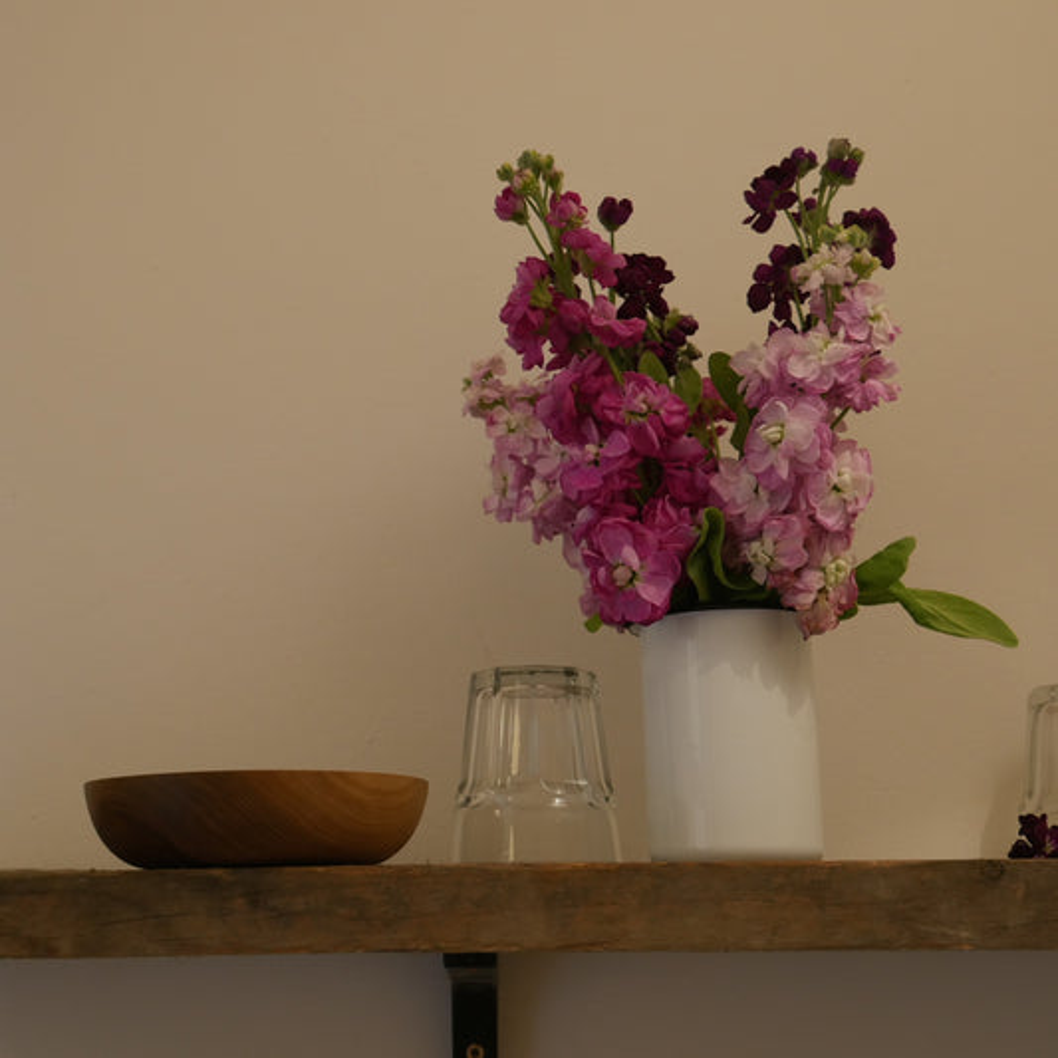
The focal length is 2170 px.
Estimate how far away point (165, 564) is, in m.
1.205
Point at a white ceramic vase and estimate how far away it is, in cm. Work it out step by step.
Pixel: (731, 737)
Edge pixels: (719, 610), (741, 858)
Span in the image = sqrt((741 - 719)^2 + (858 - 610)^2) = 249 px
True span ≈ 11.8 cm
Depth = focal length * true span / span in the image = 2170 * 11.8 / 249 = 102.8 cm
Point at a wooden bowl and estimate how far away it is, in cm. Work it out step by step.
Pixel: (257, 818)
Edge pixels: (94, 818), (419, 814)
Span in the image = sqrt((419 - 94)^2 + (818 - 814)^2) = 325 px
True span ≈ 14.8 cm
Depth = focal length * true span / span in the image = 2170 * 14.8 / 325 = 98.8 cm
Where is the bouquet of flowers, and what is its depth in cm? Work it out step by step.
Pixel: (695, 421)
Edge pixels: (501, 167), (1005, 644)
Span in the image = sqrt((1005 - 501)^2 + (644 - 167)^2) = 694 px
True span ≈ 32.7 cm
Depth = focal length * true span / span in the image = 2170 * 32.7 / 694 = 102.2 cm
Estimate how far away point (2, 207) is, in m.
1.251
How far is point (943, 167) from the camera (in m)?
1.265
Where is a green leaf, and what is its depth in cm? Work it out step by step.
Pixel: (953, 616)
Edge pixels: (890, 590), (1017, 640)
Span in the image = sqrt((1017 - 890)^2 + (640 - 590)^2) = 136 px
True span ≈ 6.6 cm
Depth = focal length * true span / span in the image = 2170 * 6.6 / 136 = 105.3 cm
